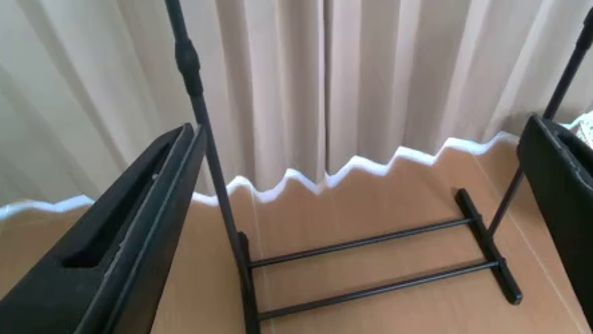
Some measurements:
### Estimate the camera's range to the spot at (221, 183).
884 millimeters

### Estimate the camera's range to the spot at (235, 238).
1027 millimeters

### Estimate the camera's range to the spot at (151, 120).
1208 millimeters

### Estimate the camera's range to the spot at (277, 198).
1497 millimeters

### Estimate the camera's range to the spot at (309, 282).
1288 millimeters

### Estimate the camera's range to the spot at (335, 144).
1382 millimeters

